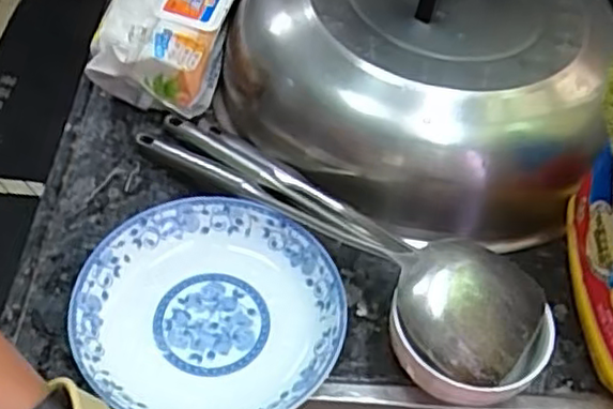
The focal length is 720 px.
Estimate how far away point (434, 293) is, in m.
0.54
